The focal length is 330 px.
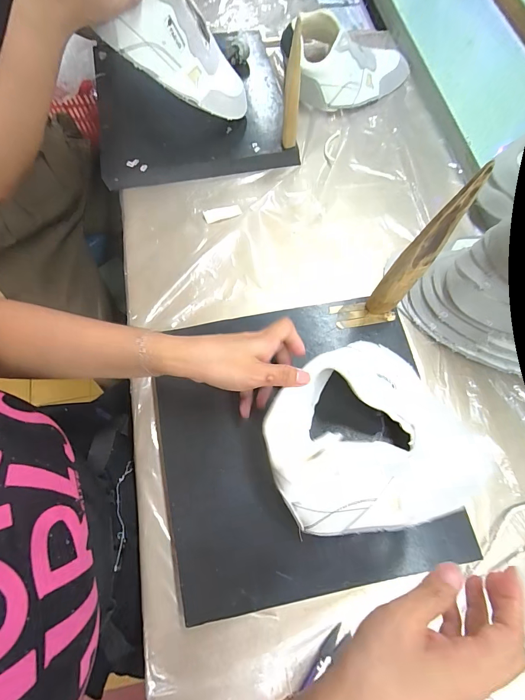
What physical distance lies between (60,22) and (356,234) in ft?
1.350

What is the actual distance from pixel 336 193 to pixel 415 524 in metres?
0.453

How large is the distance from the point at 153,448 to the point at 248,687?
239 millimetres

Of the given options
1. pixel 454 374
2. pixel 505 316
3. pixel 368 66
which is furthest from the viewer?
pixel 368 66

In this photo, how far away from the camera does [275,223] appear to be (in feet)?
1.606

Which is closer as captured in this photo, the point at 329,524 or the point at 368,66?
the point at 329,524

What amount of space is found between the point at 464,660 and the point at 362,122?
0.676m

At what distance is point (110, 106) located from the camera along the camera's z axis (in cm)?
54.2

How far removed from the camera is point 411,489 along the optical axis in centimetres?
33.2

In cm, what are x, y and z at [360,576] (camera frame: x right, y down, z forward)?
(9.6, 22.1, 32.4)

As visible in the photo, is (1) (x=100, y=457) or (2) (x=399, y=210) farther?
(2) (x=399, y=210)

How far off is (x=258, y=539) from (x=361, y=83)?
0.699 metres

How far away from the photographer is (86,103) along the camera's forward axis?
0.876 meters

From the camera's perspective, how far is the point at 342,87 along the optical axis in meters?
0.542

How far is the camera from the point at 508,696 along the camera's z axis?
0.313m

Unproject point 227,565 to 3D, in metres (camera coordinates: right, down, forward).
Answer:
(-0.035, 0.213, 0.329)

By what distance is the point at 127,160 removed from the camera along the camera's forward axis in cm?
49.6

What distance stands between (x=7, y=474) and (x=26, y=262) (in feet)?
1.925

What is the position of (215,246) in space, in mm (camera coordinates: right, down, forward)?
(-66, -144, 466)

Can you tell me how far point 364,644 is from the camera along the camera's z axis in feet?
0.682

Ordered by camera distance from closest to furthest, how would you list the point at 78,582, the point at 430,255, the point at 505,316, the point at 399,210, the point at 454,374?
the point at 78,582 < the point at 430,255 < the point at 505,316 < the point at 454,374 < the point at 399,210

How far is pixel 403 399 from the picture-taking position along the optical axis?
0.336m
